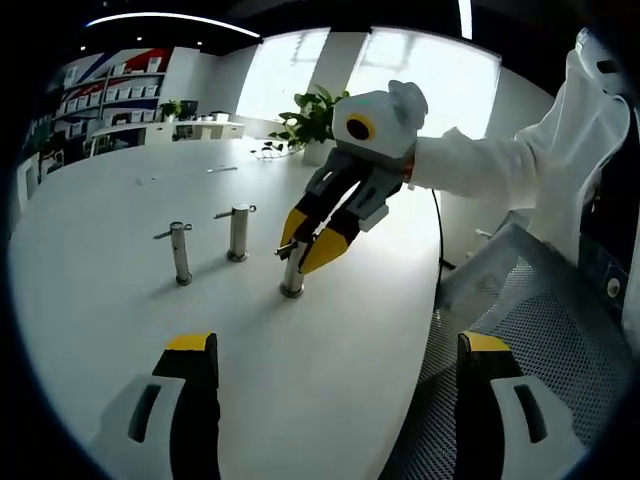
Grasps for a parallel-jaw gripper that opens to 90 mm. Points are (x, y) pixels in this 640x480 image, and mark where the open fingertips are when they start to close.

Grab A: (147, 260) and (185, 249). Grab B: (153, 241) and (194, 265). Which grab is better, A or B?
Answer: B

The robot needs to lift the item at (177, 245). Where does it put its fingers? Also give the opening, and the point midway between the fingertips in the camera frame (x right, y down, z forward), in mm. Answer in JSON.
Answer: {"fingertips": [[135, 258], [216, 253]], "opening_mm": 86, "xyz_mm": [-146, 11, 154]}

